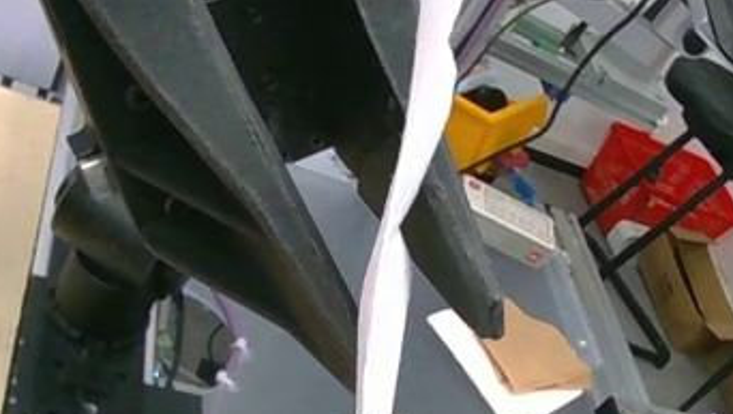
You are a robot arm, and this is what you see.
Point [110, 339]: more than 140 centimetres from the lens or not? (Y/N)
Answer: N.
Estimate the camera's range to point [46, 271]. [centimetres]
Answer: Around 66.4 centimetres.
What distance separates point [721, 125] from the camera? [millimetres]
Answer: Around 2075 millimetres.
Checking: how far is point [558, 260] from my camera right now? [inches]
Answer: Around 39.6 inches.
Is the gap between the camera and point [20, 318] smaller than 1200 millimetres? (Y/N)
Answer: Y.
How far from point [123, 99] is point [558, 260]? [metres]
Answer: Around 0.858 metres.
